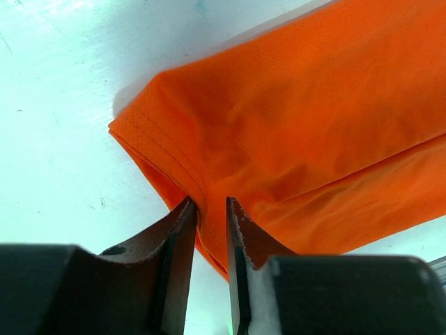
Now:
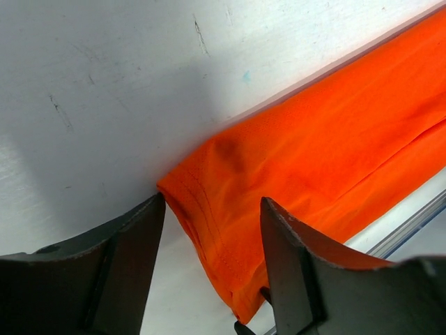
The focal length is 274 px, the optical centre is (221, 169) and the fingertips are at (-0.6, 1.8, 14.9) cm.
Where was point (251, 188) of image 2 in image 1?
[223, 141]
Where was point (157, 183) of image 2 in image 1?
[109, 128]
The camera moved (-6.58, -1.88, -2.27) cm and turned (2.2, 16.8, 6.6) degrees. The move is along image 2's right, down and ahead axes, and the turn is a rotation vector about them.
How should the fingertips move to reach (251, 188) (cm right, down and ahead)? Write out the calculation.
In image 1: (223, 141)
Lens distortion: small
Without the rotation = (223, 141) rotated by (-2.2, -16.8, -6.6) degrees = (138, 155)
Shift in x = 138 - 251 = -113 px
Pixels from centre = 138 - 221 = -83 px
Depth = (focal length × move right - pixels from centre × move ahead) / shift = (274 × (-6.58) - (-83) × (-2.27)) / (-113) = (-1802.92 - 188.41) / (-113) = -1991.33 / (-113) = 17.6 cm
Right of the camera = (x - centre x) × depth / focal length = (251 - 221) × 17.6 / 274 = 1.9 cm
Down from the camera = (y - centre y) × depth / focal length = (188 - 169) × 17.6 / 274 = 1.2 cm
From the fingertips = (right, down, depth) - fingertips = (1.9, 1.2, 17.6) - (-0.6, 1.8, 14.9) = (2.5, -0.6, 2.7) cm
Between the fingers? no
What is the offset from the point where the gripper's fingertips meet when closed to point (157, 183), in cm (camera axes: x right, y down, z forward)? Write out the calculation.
In image 1: (109, 128)
Lens distortion: small
Without the rotation = (109, 128) rotated by (-2.2, -16.8, -6.6) degrees = (-5, 153)
Shift in x = -5 - 157 = -162 px
Pixels from centre = -5 - 221 = -226 px
Depth = (focal length × move right - pixels from centre × move ahead) / shift = (274 × (-6.58) - (-226) × (-2.27)) / (-162) = (-1802.92 - 513.02) / (-162) = -2315.94 / (-162) = 14.3 cm
Right of the camera = (x - centre x) × depth / focal length = (157 - 221) × 14.3 / 274 = -3.3 cm
Down from the camera = (y - centre y) × depth / focal length = (183 - 169) × 14.3 / 274 = 0.7 cm
From the fingertips = (right, down, depth) - fingertips = (-3.3, 0.7, 14.3) - (-0.6, 1.8, 14.9) = (-2.7, -1.1, -0.6) cm
Between the fingers? maybe
